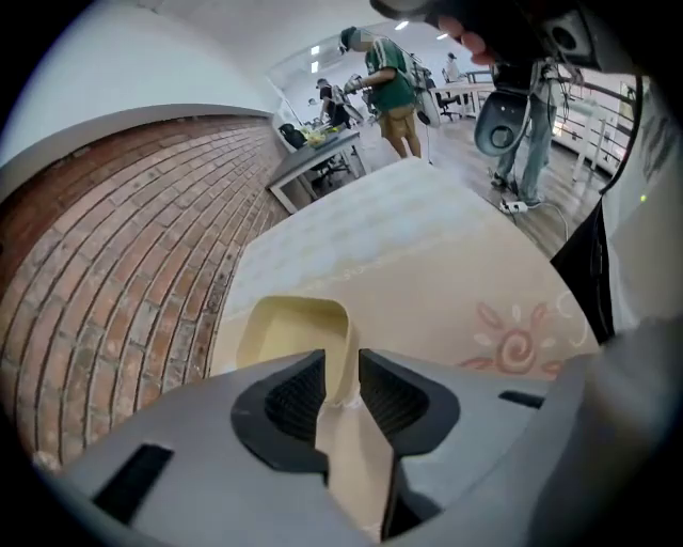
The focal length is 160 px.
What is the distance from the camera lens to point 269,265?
37.1 cm

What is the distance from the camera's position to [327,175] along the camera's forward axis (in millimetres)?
2547

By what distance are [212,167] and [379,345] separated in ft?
3.641

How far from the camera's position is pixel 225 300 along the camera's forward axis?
0.532 meters

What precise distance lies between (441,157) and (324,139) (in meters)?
1.697

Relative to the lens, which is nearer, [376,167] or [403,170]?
[403,170]

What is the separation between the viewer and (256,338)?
22.7cm

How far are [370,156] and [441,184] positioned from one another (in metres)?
2.888

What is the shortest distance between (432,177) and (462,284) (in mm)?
253

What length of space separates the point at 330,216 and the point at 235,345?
34.9cm

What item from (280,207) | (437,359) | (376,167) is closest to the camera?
(437,359)

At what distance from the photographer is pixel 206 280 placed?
1.585 feet

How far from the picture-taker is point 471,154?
1.484 m

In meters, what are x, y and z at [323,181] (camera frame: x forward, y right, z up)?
(2.609, -0.320, 1.626)

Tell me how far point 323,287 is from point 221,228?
677 mm

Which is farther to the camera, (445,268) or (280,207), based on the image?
(280,207)

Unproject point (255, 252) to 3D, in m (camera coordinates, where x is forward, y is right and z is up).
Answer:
(0.449, -0.260, 0.062)

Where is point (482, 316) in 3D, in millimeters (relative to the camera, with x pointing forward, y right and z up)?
(135, 148, -46)

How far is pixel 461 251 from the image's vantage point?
183 mm

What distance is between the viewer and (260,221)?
93.0cm

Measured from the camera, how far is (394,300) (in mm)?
193

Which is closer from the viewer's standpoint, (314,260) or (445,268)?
(445,268)

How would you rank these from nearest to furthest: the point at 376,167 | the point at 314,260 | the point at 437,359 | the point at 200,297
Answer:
the point at 437,359, the point at 314,260, the point at 200,297, the point at 376,167
